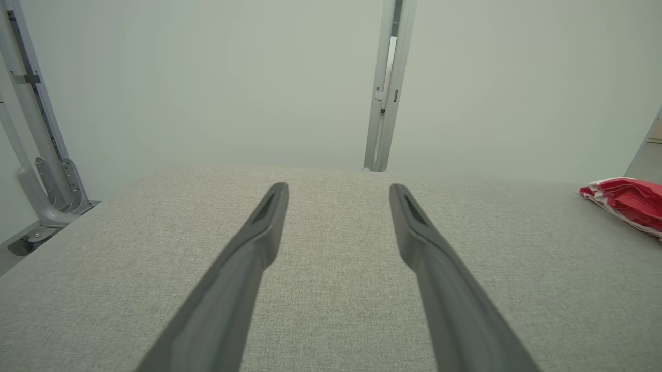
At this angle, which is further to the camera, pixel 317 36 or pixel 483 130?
pixel 483 130

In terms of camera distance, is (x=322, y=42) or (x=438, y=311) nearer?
(x=438, y=311)

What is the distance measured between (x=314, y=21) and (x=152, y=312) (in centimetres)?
72.0

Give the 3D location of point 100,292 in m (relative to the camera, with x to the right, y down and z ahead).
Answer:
(-0.226, 0.114, 0.235)

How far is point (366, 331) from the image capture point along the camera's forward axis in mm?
220

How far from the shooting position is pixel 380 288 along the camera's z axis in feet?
0.842

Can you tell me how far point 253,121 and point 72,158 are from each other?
0.652 meters

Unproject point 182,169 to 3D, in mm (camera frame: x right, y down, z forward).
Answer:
(-300, -15, 503)

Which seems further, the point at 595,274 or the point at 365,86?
the point at 365,86

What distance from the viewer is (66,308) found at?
0.217 metres

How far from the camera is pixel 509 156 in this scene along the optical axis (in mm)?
854

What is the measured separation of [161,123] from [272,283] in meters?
0.762

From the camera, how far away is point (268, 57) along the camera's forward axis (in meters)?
0.713

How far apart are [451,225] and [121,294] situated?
0.396m

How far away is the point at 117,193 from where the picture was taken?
16.70 inches

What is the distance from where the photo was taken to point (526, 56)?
2.345 ft

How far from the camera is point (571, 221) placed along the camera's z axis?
38.9 centimetres
